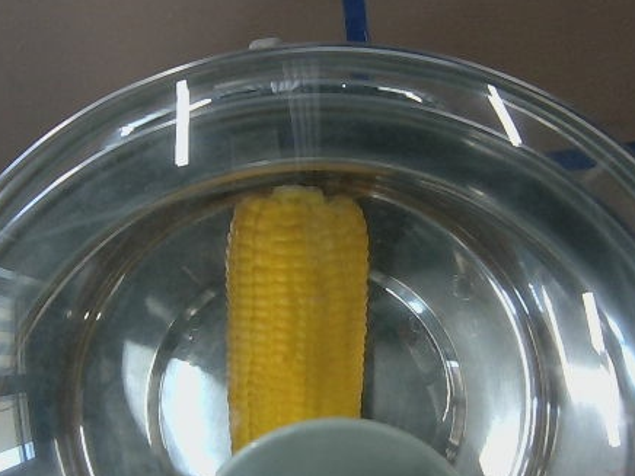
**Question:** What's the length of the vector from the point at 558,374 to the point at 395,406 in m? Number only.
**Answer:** 0.072

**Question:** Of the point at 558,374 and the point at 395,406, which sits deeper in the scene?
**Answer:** point at 395,406

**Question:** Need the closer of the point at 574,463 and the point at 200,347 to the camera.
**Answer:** point at 574,463

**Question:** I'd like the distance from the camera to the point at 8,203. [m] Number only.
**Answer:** 0.180

